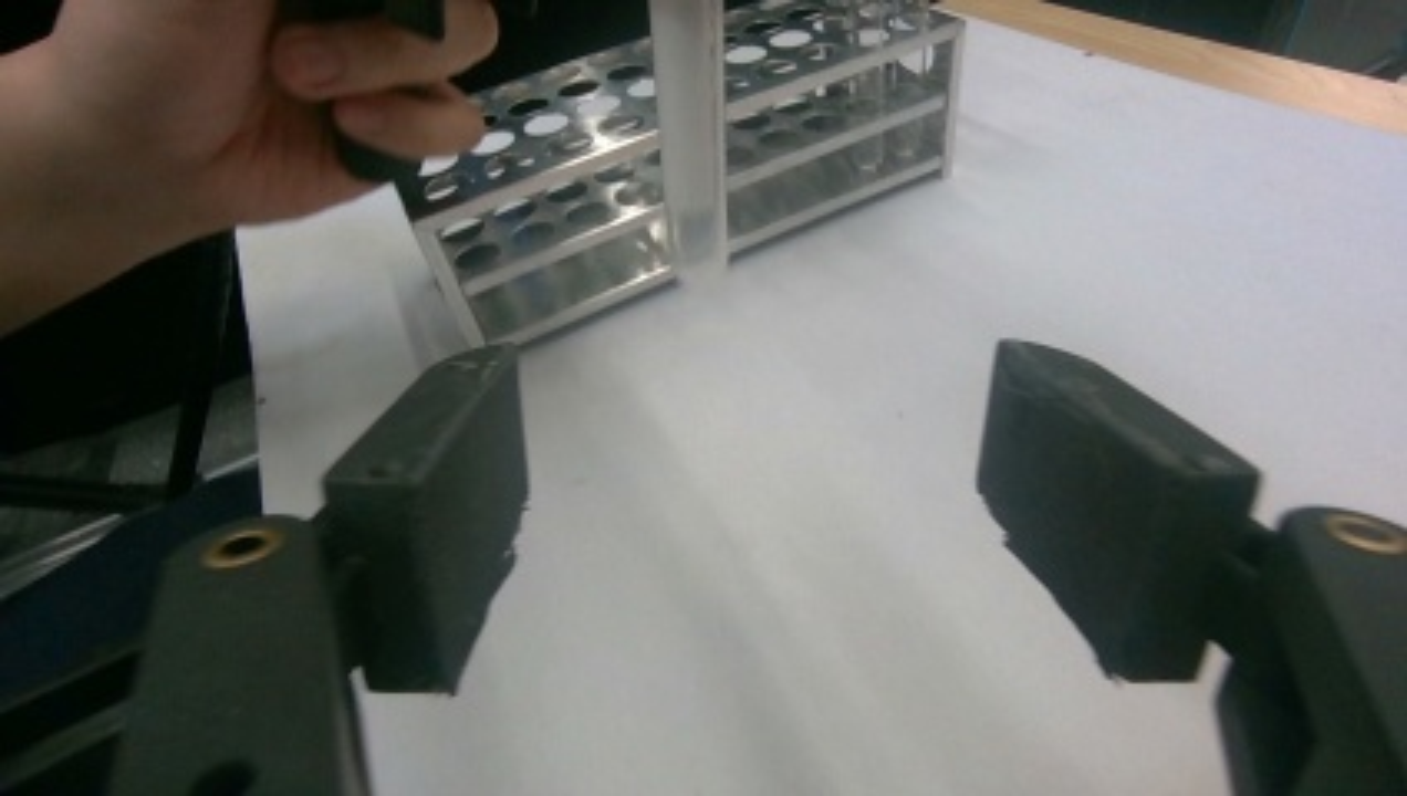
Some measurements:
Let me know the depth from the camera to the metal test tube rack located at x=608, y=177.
About 310 millimeters.

